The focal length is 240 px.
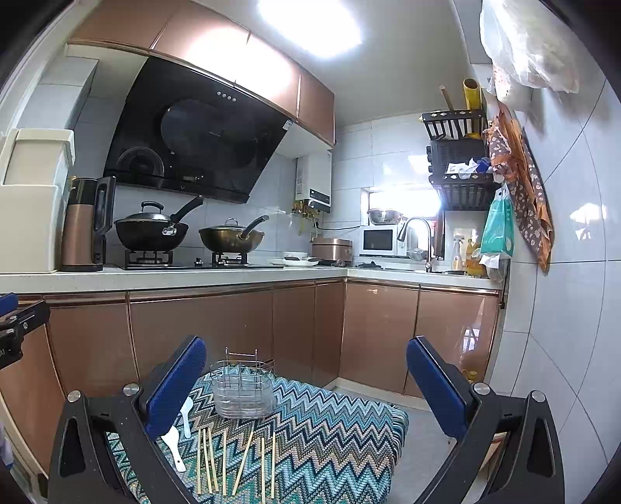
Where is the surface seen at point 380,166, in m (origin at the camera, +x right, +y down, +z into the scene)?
(0.634, -0.894, 1.870)

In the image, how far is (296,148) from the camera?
159.4cm

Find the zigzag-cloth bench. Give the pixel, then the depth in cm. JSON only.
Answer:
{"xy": [330, 434], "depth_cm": 45.3}

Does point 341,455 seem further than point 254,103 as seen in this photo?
No

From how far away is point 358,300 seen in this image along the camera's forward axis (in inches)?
54.97

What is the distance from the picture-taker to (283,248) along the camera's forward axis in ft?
5.99

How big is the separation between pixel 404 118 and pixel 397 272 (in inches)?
58.35

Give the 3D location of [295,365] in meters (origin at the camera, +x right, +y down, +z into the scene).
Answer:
(-0.055, 0.472, 1.111)

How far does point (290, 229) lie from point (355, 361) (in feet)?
3.63

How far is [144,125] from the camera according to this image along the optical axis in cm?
69.9

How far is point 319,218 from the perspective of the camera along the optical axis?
7.125 feet

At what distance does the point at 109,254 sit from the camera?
2.685 ft

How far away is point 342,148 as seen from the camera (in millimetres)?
2072

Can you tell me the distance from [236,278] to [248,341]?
25.2 centimetres

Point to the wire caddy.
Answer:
(242, 391)

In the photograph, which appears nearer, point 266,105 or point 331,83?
point 266,105

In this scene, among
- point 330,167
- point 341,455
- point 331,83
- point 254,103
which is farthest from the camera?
point 330,167

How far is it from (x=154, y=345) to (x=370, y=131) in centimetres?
225.9

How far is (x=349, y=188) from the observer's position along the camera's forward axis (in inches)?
80.46
